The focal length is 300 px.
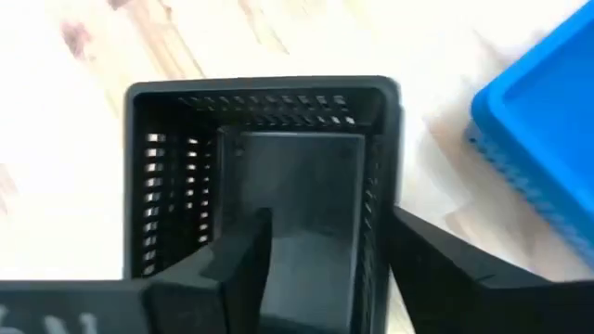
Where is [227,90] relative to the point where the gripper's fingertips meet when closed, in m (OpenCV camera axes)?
(-0.039, -0.050, 0.013)

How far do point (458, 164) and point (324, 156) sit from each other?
77 millimetres

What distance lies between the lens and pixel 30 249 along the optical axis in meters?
0.216

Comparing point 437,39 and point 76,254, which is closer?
point 437,39

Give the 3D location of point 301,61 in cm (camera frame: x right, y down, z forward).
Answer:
(0.2, -6.6, 18.6)

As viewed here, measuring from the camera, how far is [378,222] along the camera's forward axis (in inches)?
4.46

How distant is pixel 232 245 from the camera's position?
7.2 cm

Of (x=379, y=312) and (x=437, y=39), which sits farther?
(x=437, y=39)

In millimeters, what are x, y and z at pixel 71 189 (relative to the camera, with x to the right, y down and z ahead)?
(-162, 15, 211)

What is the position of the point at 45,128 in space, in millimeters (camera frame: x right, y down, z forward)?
(-185, -29, 216)

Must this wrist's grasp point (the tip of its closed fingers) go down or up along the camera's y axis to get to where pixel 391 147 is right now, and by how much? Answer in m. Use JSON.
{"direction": "up", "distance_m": 0.026}

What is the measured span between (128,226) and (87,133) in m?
0.122

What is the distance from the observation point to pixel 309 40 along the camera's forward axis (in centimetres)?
18.5

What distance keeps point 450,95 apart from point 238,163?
0.131 meters

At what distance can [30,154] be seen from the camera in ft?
0.715

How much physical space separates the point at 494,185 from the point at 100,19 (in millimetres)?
279

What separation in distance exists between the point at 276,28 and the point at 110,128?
5.23 inches

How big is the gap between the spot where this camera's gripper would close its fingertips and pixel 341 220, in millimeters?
67

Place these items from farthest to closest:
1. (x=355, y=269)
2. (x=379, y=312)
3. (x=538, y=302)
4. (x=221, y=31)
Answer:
1. (x=221, y=31)
2. (x=355, y=269)
3. (x=379, y=312)
4. (x=538, y=302)

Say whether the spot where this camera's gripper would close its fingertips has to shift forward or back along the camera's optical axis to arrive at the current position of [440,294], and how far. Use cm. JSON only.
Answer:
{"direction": "back", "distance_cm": 3.8}

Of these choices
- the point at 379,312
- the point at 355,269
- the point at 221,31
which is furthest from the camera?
the point at 221,31

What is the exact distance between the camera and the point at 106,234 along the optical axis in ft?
0.675

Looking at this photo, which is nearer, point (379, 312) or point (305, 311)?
point (379, 312)

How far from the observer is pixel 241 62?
7.58 inches

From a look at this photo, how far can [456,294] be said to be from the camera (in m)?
0.065

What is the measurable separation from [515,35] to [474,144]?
0.213 ft

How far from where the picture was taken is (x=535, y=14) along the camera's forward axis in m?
0.165
